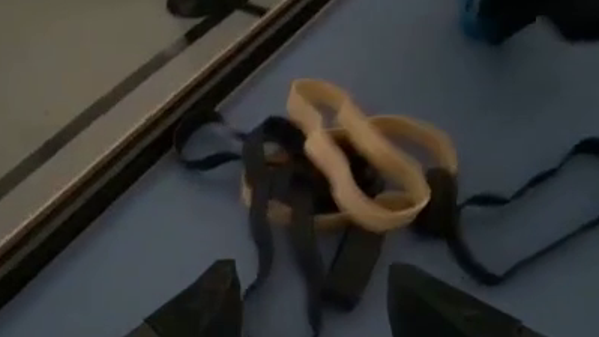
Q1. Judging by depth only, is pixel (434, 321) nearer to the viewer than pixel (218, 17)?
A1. Yes

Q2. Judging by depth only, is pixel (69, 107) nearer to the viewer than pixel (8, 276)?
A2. No

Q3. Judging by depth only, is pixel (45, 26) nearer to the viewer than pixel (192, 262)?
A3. No

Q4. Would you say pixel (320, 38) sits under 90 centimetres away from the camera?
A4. Yes

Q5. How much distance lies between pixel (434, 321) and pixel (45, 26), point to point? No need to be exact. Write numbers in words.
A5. Two hundred twenty-nine centimetres

